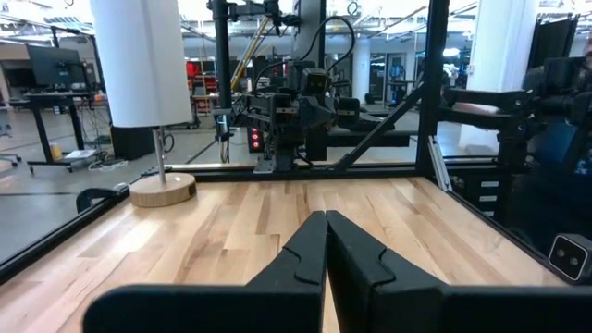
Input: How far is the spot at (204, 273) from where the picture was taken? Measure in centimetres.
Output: 40.6 cm.
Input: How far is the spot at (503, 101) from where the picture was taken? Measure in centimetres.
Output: 76.2 cm.
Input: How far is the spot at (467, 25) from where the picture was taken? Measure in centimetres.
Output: 435.4 cm.
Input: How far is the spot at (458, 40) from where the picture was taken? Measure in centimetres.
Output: 446.0 cm.
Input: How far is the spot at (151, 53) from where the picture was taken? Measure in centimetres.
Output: 54.9 cm.
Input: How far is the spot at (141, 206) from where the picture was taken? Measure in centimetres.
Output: 62.9 cm.
